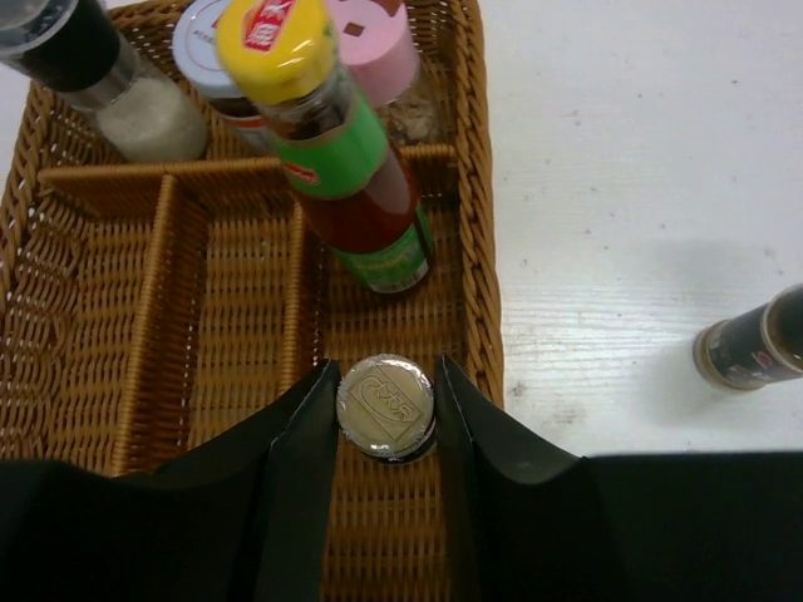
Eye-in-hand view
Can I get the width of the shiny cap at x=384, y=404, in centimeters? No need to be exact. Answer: 3 centimeters
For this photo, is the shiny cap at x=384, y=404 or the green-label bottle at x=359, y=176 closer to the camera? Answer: the shiny cap
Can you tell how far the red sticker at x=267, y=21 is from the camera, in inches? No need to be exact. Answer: 5 inches
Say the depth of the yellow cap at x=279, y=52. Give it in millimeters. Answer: 128 millimeters
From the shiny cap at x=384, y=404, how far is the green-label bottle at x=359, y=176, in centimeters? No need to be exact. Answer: 9 centimeters
